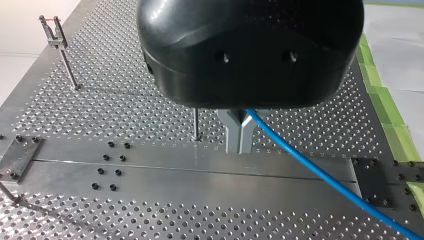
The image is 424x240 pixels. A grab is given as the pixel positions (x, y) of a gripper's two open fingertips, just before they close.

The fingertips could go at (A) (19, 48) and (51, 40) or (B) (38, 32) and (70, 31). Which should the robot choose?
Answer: B

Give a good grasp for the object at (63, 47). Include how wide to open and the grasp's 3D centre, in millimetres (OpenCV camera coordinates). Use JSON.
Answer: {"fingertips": [[38, 35], [68, 28]], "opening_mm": 54, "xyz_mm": [-307, -184, 579]}

